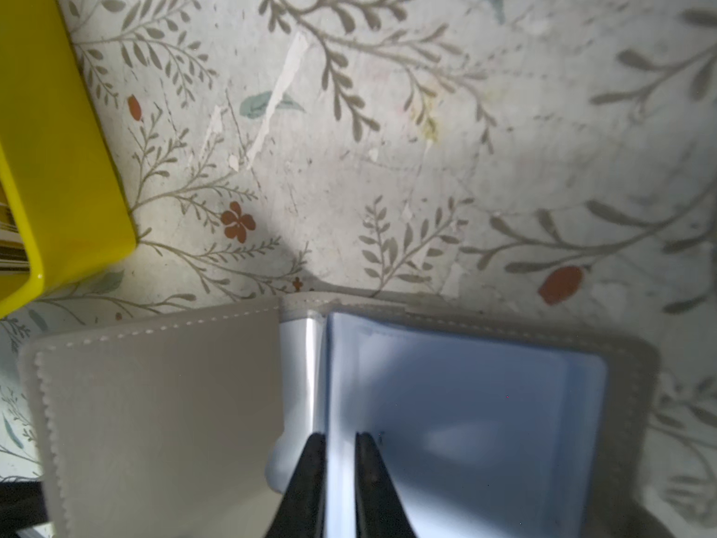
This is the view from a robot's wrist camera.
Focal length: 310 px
gripper tip distance to the yellow tray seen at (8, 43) (mm): 166
